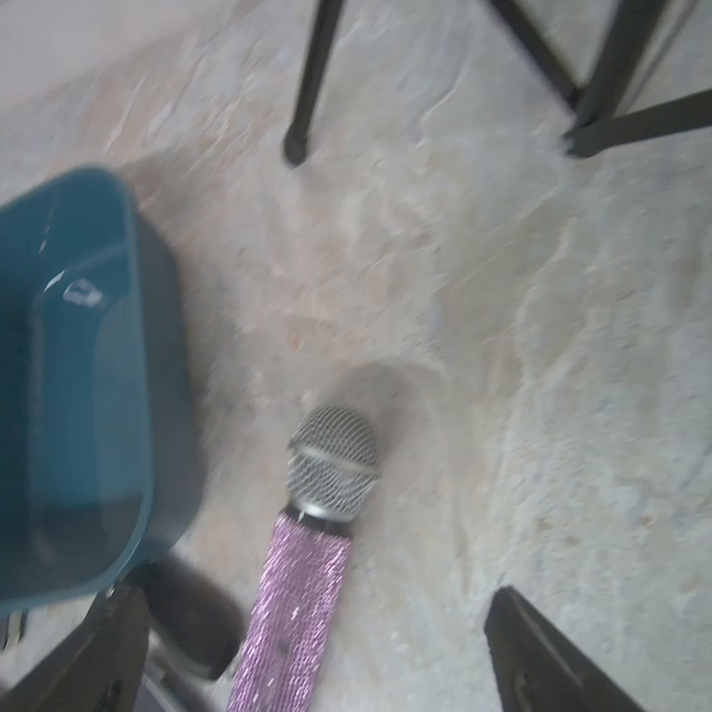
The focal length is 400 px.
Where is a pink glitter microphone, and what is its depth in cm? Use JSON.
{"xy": [302, 610], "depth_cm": 18.9}
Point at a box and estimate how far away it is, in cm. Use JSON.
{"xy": [6, 400], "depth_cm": 29.2}
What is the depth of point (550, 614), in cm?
19.2
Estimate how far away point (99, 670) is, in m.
0.072
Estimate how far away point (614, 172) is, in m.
0.226
